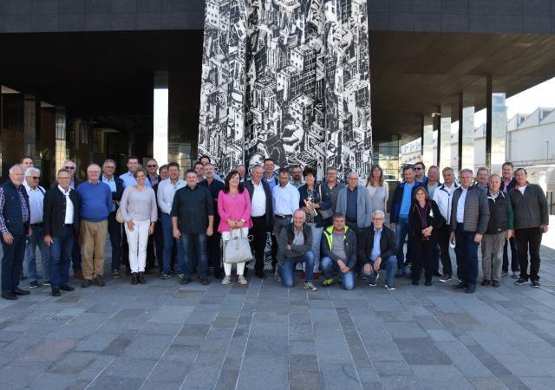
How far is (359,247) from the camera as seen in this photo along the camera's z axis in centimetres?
681

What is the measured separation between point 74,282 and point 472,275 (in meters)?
5.97

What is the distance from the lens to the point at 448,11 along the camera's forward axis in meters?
10.8

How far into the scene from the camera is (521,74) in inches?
581

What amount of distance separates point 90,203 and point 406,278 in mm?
5082

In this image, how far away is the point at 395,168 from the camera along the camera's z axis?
1231 inches

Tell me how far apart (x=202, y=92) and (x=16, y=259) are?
16.1 ft

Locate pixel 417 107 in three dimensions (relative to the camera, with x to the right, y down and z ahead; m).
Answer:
(6.97, -4.34, 22.20)

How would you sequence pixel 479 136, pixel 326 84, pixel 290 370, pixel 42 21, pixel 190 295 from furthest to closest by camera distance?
pixel 479 136 → pixel 42 21 → pixel 326 84 → pixel 190 295 → pixel 290 370

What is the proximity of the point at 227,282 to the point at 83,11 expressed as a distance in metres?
8.09

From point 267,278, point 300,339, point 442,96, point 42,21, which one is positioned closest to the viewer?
point 300,339

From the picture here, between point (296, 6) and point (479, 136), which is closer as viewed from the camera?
point (296, 6)

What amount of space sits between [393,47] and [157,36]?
6.27 meters

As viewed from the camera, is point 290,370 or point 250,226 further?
point 250,226

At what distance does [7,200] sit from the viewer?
575 centimetres

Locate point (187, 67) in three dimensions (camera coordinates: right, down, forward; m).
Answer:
(-2.84, -4.04, 14.09)

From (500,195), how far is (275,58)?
4.95 m

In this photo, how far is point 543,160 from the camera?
42.2 m

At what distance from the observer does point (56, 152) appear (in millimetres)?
23062

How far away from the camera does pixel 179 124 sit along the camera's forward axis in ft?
58.2

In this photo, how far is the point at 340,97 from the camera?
888 cm

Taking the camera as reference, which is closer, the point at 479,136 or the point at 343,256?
the point at 343,256

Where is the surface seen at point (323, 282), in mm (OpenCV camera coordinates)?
(699, 1326, 6715)
